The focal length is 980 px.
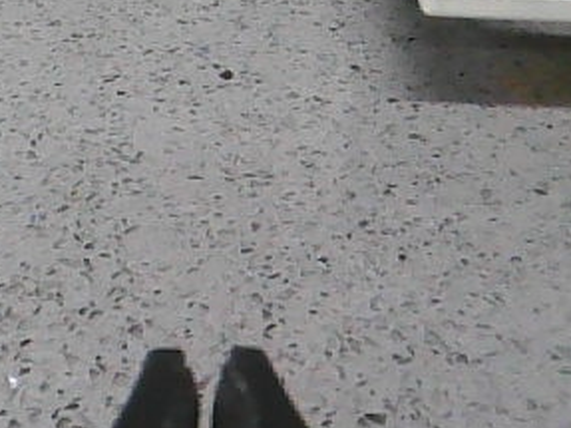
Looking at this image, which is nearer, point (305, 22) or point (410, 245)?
point (410, 245)

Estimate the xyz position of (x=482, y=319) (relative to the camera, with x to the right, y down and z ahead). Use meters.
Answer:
(0.039, 0.021, 0.203)

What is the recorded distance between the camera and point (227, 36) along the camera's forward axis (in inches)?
11.21

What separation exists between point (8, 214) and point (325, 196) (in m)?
0.072

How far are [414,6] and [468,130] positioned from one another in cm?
6.9

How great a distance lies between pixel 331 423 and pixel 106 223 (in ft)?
0.225

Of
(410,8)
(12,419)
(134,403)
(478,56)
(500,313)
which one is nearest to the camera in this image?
(134,403)

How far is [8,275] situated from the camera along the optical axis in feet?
0.655

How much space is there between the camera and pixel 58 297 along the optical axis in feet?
0.643

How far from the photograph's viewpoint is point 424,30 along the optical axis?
0.975ft

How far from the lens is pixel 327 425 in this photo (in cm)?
17.9

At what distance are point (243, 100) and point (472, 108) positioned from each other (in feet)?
0.200

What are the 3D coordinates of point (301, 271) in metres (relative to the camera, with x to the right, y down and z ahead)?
(0.003, 0.012, 0.209)

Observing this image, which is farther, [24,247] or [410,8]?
[410,8]

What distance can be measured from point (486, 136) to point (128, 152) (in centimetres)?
9.1

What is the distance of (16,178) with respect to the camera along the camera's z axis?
0.736 ft

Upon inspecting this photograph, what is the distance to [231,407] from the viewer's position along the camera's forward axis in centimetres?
9.8

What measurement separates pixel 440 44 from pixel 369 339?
12.3cm

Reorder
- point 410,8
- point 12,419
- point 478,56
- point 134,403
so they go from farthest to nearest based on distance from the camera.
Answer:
point 410,8 → point 478,56 → point 12,419 → point 134,403

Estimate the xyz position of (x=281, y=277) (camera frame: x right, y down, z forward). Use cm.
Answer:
(-0.1, 1.3, 20.7)

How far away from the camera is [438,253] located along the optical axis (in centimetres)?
21.7

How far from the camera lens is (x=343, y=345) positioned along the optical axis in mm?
194

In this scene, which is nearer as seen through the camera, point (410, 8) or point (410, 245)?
point (410, 245)
